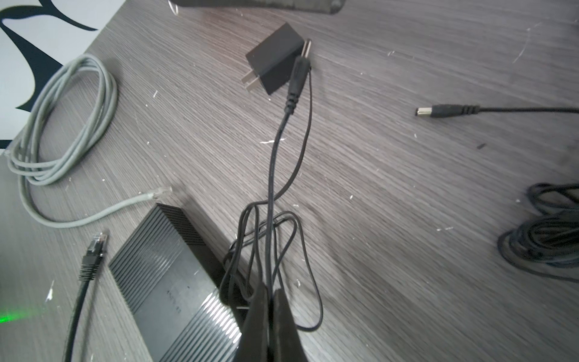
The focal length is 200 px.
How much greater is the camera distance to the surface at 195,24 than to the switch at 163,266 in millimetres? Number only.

125

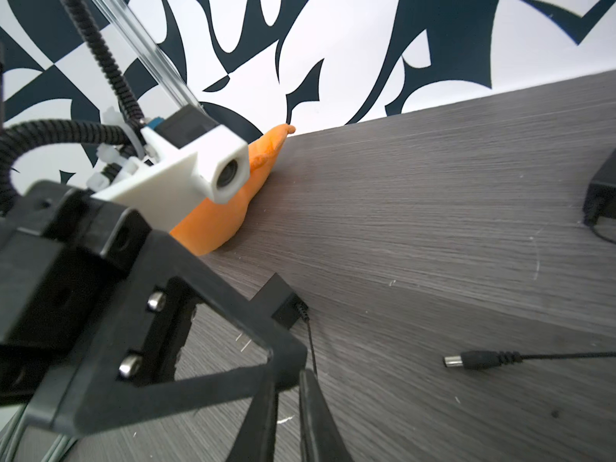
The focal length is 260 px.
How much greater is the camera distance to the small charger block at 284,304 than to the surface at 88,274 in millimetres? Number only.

127

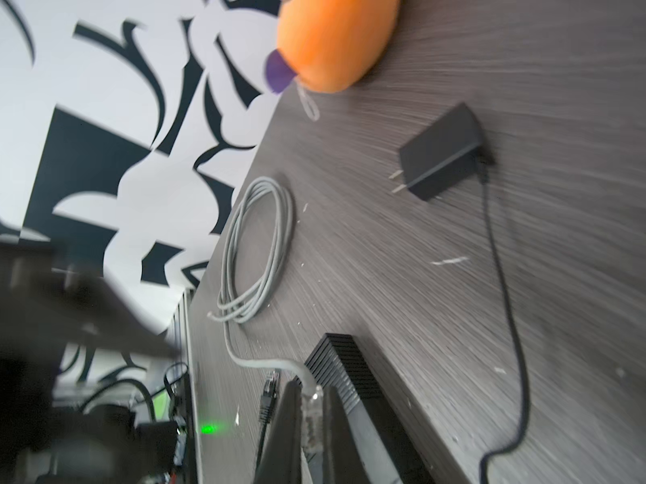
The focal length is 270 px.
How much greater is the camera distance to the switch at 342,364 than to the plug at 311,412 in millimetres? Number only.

105

